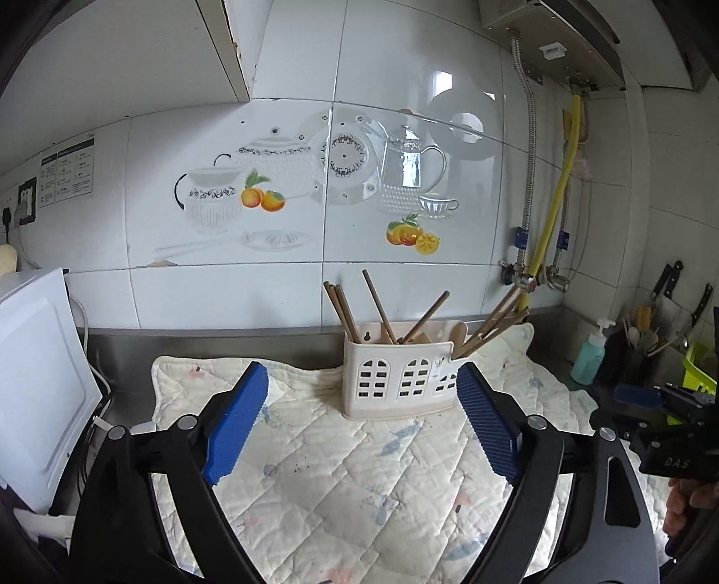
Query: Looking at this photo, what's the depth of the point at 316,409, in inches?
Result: Depth: 16.2 in.
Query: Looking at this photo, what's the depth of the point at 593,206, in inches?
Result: Depth: 19.9 in.
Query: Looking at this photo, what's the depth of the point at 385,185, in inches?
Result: Depth: 16.0 in.
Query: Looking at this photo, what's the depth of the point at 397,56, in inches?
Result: Depth: 13.1 in.
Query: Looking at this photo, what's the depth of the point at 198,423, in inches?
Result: Depth: 2.6 in.
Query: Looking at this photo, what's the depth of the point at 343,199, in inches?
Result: Depth: 15.6 in.
